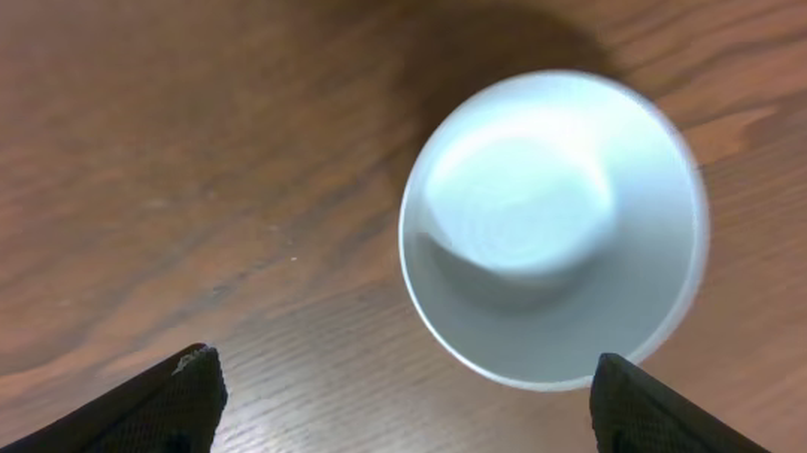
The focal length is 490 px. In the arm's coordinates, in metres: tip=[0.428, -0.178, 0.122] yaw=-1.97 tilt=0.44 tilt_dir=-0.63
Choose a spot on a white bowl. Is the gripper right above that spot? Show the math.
White bowl: at (555, 227)
Where the gripper would land: (369, 287)
Gap right in the picture ≈ 0.088 m
Gap up in the picture ≈ 0.028 m
Picture right, in the arm's axes = (cos(yaw), sin(yaw)) = (cos(-1.97), sin(-1.97)) = (-0.389, -0.921)
Picture up, in the arm's axes = (-sin(yaw), cos(yaw)) = (0.921, -0.389)
Move = gap right × picture right + gap up × picture up = 0.088 × (-0.389, -0.921) + 0.028 × (0.921, -0.389) = (-0.008, -0.092) m
New position = tip + move = (0.428, -0.178) + (-0.008, -0.092) = (0.420, -0.270) m
Distance to move = √((-0.008)² + (-0.092)²) = 0.092 m
Lined up (within 0.02 m)? 0.092 ≥ 0.02, so no
